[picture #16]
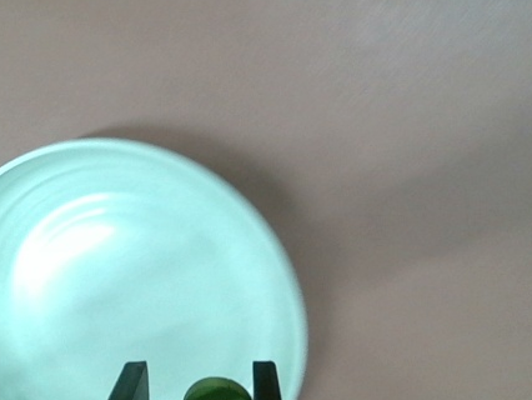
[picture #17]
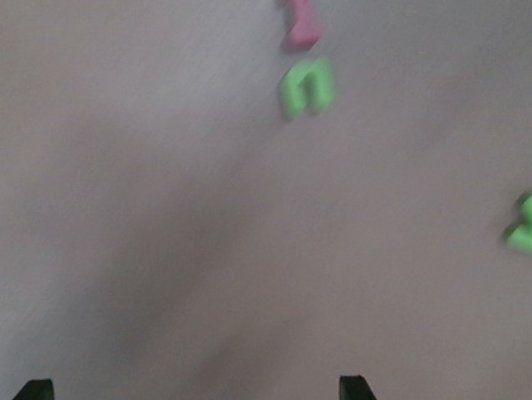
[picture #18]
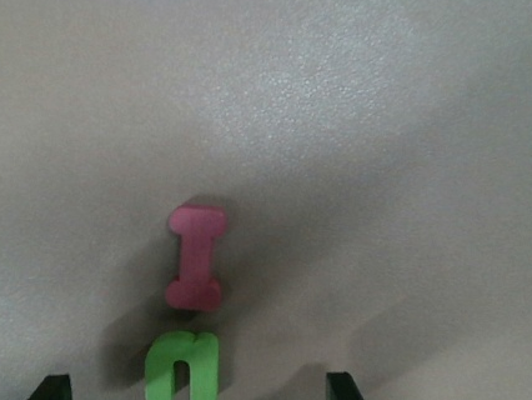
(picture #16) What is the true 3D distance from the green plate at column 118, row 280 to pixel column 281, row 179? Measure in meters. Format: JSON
{"value_m": 0.104}
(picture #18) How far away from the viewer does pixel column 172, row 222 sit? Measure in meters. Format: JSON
{"value_m": 0.147}
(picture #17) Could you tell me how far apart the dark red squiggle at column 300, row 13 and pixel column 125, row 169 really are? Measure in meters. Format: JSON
{"value_m": 0.123}
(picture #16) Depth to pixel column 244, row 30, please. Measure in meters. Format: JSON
{"value_m": 0.235}
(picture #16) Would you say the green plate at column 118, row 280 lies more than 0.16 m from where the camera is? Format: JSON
{"value": true}
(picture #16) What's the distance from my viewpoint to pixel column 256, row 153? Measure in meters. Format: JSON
{"value_m": 0.246}
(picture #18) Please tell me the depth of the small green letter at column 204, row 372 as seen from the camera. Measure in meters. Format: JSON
{"value_m": 0.152}
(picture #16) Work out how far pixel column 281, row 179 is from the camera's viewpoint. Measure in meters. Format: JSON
{"value_m": 0.247}
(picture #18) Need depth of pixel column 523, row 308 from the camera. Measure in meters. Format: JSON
{"value_m": 0.162}
